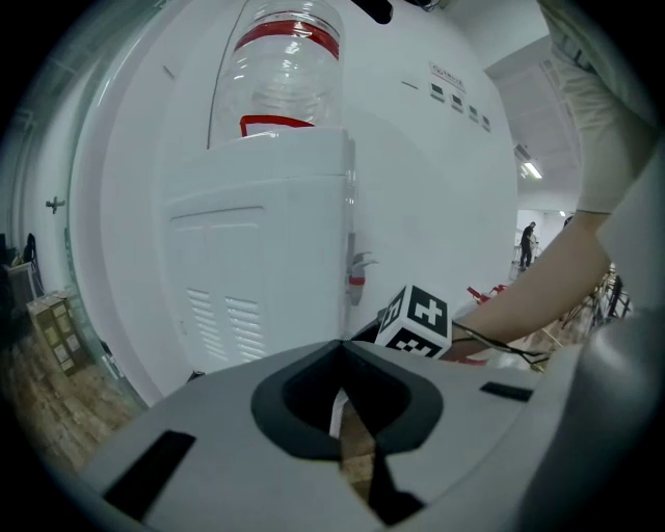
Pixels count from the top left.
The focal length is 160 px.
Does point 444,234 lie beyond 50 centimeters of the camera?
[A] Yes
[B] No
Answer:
B
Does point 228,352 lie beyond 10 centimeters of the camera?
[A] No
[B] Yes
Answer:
B
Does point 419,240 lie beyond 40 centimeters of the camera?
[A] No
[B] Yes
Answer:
A
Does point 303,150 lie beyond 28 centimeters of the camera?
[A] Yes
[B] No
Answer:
B
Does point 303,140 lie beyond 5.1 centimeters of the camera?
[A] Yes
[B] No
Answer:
A
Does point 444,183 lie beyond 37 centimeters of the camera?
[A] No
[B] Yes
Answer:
A
